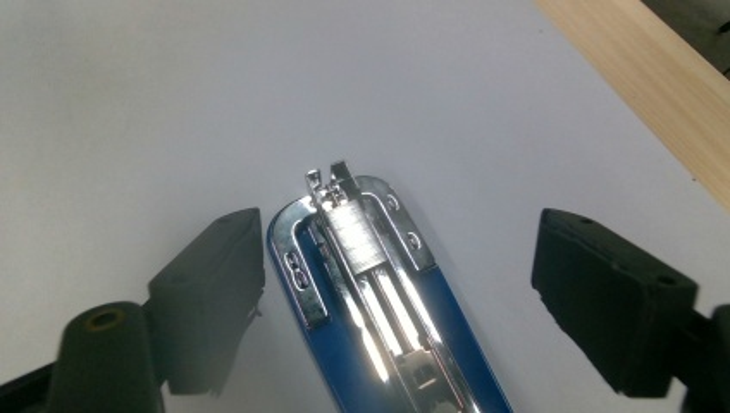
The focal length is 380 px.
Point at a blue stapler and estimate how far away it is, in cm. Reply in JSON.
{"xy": [396, 351], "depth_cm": 11.3}
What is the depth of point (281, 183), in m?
0.167
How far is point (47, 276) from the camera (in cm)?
14.6
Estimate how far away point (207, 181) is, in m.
0.166
